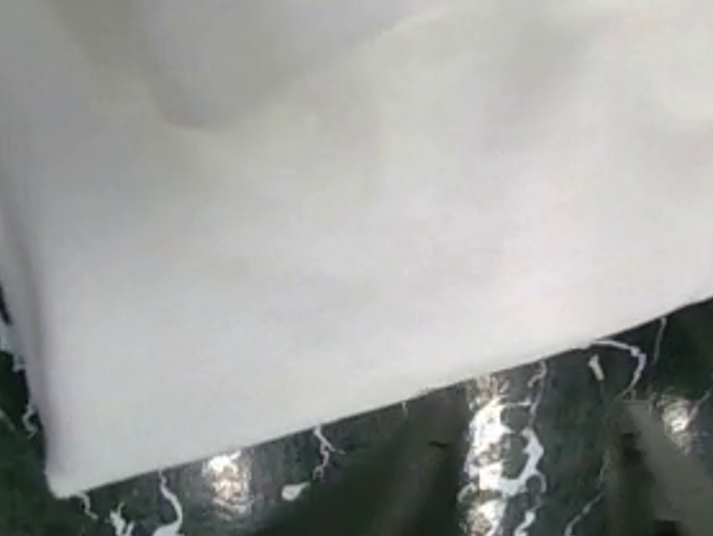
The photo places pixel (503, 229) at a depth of 0.201 meters.
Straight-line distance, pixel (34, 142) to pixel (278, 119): 0.039 meters.
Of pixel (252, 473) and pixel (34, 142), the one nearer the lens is pixel (34, 142).
